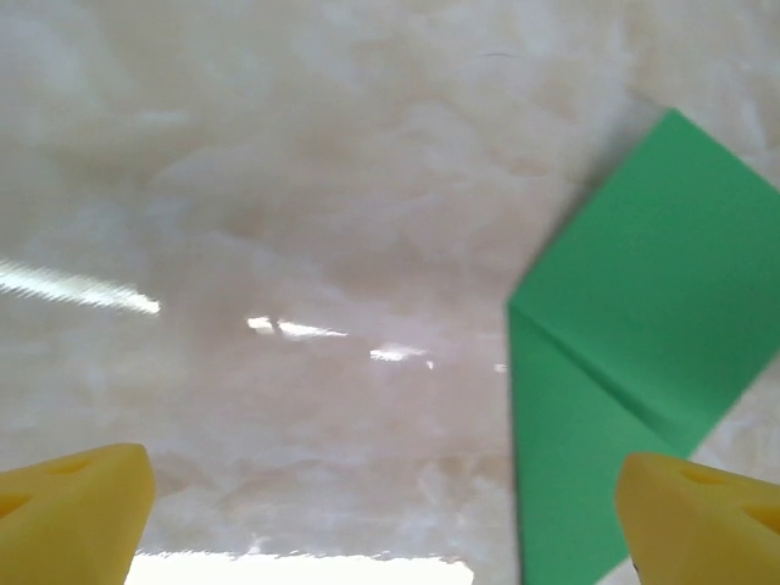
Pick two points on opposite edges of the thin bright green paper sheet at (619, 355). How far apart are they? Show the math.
True size ~ 15.0 cm
Edge pixels: (519, 492), (754, 173)
Size in the image = sqrt((754 - 519)**2 + (492 - 173)**2) = 396 px
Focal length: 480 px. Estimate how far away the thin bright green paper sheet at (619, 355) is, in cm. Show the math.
Depth = focal length * true size / size in the image = 480 * 15.0 / 396 = 18.2 cm
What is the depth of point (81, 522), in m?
0.074
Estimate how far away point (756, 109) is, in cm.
22.4
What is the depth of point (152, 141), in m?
0.138
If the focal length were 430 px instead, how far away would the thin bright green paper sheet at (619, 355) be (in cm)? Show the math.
Depth = focal length * true size / size in the image = 430 * 15.0 / 396 = 16.3 cm
